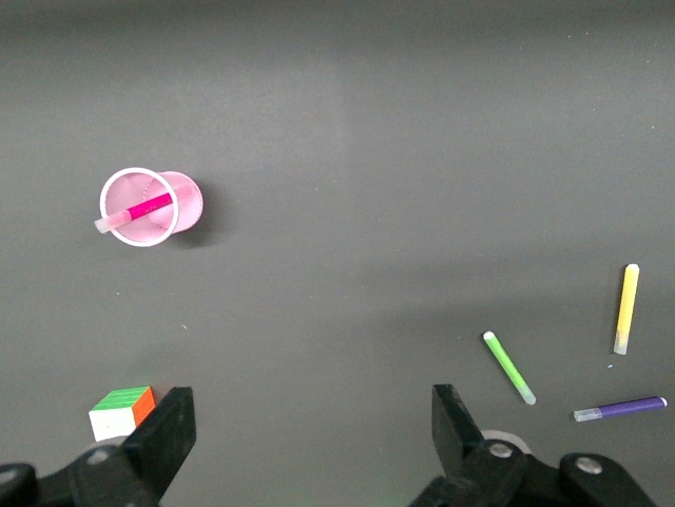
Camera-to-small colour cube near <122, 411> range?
56.2 centimeters
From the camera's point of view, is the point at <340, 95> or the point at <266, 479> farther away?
The point at <266, 479>
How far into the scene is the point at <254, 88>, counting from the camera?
53.0 centimeters
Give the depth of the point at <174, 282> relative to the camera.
58.4 centimeters
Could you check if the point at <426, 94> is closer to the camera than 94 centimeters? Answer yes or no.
Yes
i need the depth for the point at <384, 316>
59.0 centimeters
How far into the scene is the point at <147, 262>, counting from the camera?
57.8 centimeters
